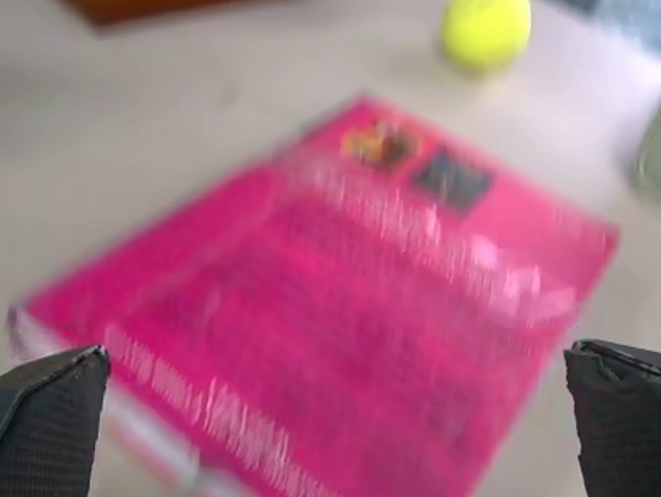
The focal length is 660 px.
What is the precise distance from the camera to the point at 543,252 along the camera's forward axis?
1.078 feet

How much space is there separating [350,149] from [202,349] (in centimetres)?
16.1

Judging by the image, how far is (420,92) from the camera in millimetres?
486

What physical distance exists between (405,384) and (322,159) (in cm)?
13.8

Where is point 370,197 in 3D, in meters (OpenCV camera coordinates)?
(0.019, -0.024, 0.325)

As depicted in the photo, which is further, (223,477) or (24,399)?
(223,477)

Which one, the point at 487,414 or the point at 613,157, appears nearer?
the point at 487,414

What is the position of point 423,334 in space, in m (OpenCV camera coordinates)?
(0.037, 0.035, 0.267)

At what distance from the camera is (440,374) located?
0.252m

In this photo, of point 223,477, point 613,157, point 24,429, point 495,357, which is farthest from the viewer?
point 613,157

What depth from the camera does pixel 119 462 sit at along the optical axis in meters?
0.217

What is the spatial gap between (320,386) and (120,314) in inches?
3.00

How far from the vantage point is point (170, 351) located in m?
0.223

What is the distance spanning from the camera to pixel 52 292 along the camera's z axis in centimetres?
22.8

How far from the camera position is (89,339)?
0.218 meters

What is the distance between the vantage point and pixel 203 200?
288 millimetres

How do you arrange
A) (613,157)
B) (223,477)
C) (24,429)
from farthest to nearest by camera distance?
(613,157) > (223,477) > (24,429)

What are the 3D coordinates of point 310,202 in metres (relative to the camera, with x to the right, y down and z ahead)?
(-0.010, -0.021, 0.310)

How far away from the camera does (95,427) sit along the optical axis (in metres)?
0.095

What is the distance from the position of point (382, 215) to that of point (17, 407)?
10.11 inches

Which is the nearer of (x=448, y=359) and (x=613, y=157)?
(x=448, y=359)

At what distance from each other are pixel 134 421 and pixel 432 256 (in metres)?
0.157

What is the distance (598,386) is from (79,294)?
18.8 centimetres
